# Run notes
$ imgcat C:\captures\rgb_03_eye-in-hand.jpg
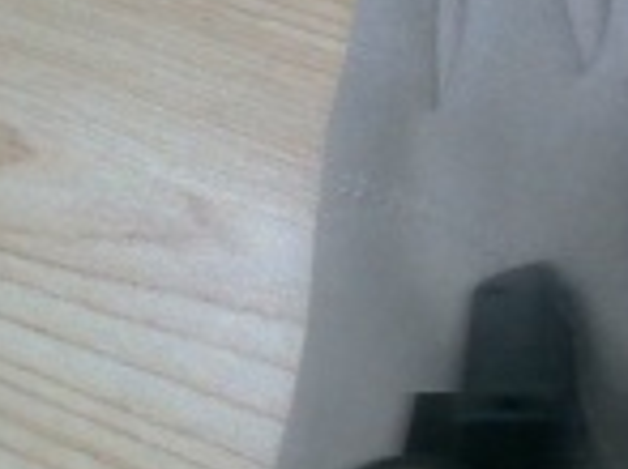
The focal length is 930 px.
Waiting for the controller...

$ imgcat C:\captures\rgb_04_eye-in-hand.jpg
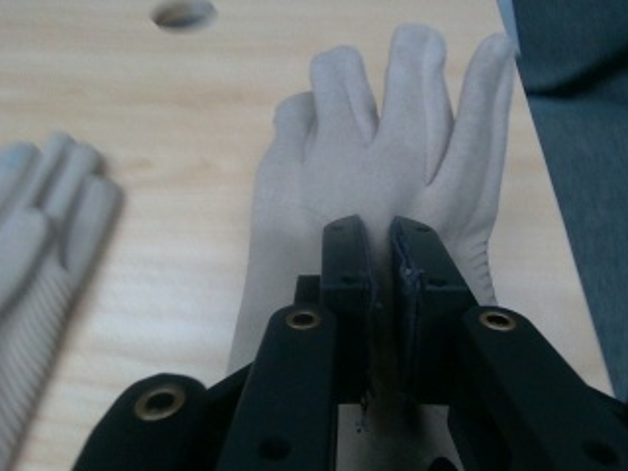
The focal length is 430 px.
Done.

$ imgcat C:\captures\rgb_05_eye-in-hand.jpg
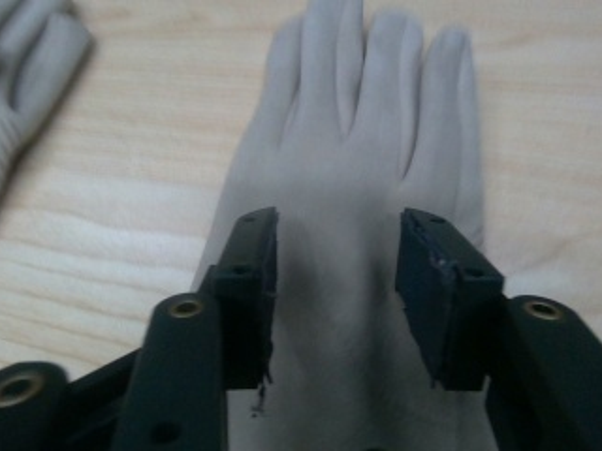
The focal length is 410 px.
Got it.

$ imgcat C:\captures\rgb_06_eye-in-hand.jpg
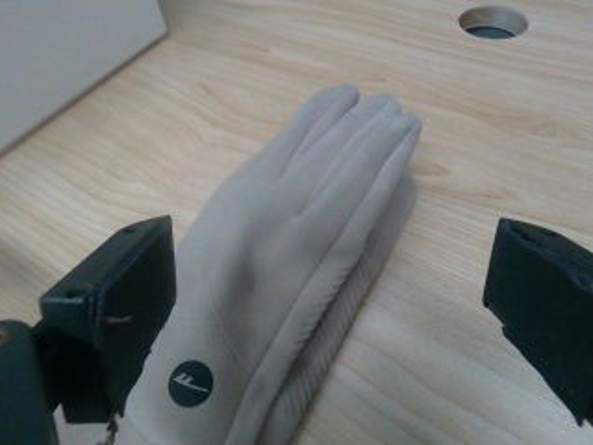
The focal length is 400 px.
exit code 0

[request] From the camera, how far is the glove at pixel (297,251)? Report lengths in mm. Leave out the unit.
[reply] 175
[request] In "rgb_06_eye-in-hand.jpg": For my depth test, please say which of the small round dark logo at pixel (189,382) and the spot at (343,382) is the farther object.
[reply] spot at (343,382)
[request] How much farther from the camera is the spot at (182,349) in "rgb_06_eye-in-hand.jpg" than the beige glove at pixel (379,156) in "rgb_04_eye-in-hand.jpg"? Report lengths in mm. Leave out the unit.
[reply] 21
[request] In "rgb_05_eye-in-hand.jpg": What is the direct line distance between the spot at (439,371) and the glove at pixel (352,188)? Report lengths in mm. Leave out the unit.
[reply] 53
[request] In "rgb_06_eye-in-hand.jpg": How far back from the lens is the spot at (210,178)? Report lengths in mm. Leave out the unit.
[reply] 242
